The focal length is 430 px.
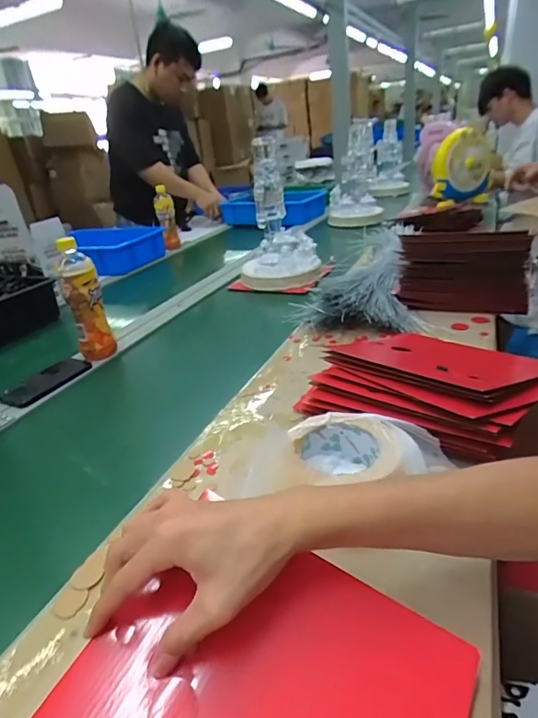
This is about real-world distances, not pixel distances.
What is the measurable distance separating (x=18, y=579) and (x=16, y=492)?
0.345 feet

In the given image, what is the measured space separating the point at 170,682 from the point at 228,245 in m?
1.717

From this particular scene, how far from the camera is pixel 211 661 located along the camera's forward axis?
0.905 feet

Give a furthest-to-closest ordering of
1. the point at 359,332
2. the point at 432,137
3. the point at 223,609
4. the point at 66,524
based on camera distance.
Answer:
the point at 432,137, the point at 359,332, the point at 66,524, the point at 223,609

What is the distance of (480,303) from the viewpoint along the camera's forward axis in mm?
788

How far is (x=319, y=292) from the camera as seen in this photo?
86.1 centimetres

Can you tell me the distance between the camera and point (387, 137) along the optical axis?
7.494 ft

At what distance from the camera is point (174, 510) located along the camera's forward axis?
11.26 inches

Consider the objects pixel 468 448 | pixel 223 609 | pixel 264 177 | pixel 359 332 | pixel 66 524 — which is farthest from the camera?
pixel 264 177

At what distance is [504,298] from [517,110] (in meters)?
1.594

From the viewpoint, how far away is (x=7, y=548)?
54.9 cm

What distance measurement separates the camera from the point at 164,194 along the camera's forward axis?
158.1cm

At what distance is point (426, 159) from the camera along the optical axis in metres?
1.967

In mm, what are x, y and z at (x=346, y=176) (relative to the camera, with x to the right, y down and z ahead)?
(306, -717, 1697)

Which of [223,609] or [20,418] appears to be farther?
[20,418]

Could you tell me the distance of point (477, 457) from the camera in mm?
435

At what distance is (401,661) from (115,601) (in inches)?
7.39

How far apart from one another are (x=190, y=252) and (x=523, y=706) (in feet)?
5.404

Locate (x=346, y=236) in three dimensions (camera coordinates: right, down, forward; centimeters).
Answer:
(30.6, -48.3, 169.7)

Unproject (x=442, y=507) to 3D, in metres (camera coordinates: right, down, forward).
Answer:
(0.116, 0.100, 0.290)

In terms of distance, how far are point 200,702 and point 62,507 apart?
404 millimetres

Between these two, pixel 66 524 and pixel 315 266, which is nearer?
pixel 66 524

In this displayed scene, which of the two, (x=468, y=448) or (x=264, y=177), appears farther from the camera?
(x=264, y=177)
